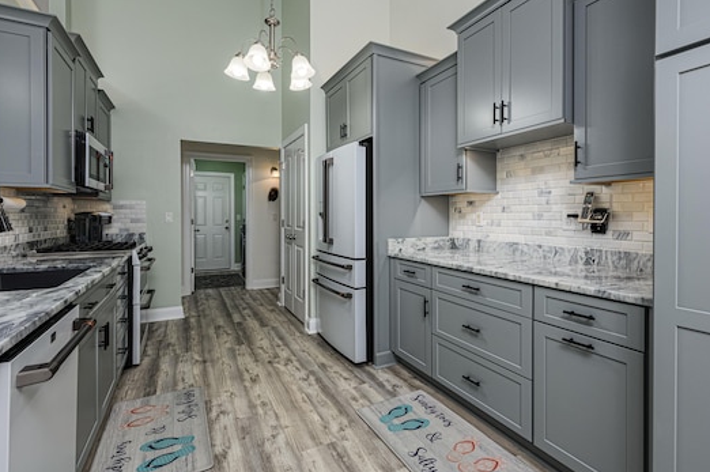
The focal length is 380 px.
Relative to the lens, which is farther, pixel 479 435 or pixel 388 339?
pixel 388 339

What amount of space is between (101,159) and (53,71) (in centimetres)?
99

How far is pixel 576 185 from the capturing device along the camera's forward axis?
7.23 feet

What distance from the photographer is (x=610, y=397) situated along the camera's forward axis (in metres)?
1.49

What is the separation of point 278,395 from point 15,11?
9.05 ft

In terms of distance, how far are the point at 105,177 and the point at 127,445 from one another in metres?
2.34

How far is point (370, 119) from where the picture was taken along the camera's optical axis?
2955 millimetres

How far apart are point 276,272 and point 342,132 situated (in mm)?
3420

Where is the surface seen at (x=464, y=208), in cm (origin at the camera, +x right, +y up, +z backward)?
(91, 23, -307)

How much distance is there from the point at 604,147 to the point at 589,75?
1.23ft

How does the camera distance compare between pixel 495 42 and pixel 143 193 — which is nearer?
pixel 495 42

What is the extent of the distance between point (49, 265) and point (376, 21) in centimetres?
369

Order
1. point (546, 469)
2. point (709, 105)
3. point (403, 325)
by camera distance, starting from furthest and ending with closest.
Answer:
point (403, 325)
point (546, 469)
point (709, 105)

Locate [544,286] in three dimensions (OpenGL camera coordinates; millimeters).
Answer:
(882, -230, -1729)

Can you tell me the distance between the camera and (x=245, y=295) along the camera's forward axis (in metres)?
5.67

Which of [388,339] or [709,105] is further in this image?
[388,339]

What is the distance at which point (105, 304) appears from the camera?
2.13 metres

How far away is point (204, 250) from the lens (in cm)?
800

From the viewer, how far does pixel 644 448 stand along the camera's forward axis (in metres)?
1.38

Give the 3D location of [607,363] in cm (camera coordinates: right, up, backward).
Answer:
(101, -51, -150)

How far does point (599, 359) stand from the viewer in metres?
1.53

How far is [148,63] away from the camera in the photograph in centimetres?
421

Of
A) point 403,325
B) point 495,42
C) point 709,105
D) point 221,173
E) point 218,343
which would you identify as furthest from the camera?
point 221,173
